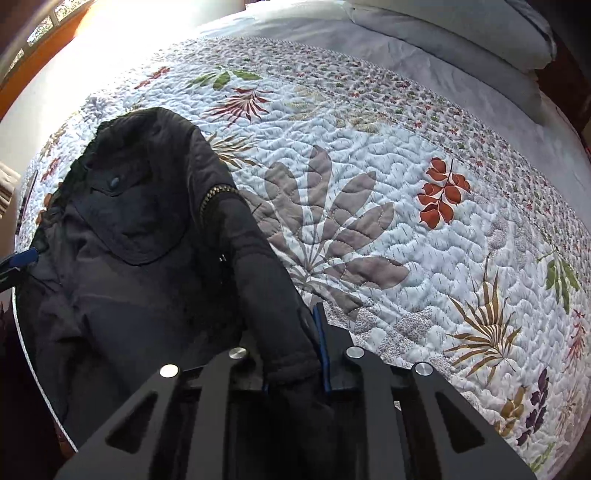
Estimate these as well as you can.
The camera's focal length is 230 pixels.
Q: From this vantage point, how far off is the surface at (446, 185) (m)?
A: Measured from the camera, the surface at (446, 185) is 0.198 m away.
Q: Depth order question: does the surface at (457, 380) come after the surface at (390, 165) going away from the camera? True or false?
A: False
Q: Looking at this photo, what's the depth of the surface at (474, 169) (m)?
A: Seen from the camera, the surface at (474, 169) lies at a depth of 0.205 m.
